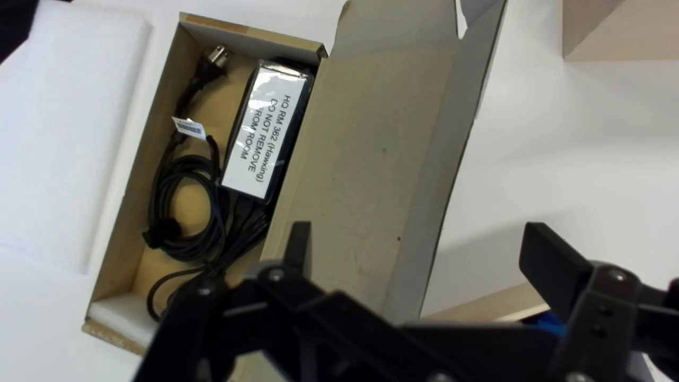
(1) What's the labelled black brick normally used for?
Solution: Powering or charging an electronic device
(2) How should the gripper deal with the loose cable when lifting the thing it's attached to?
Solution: Lift gently, don't snag or yank it
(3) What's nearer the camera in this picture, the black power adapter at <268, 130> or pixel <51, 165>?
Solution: Closer: the black power adapter at <268, 130>
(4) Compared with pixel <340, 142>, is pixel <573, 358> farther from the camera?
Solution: Nope
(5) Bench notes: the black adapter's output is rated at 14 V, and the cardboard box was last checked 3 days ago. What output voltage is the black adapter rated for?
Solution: The black adapter is rated for 14 V output.
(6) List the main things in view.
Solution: Open cardboard box, power adapter, coiled black cable, plug, white foam, gripper fingers
